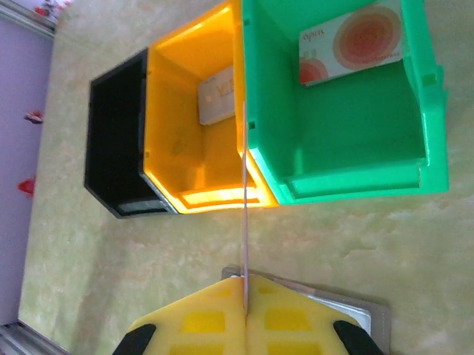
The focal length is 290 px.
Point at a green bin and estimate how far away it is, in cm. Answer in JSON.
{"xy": [358, 134], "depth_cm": 24.3}
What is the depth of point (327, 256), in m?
0.250
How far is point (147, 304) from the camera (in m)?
0.374
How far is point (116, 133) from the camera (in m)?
0.385
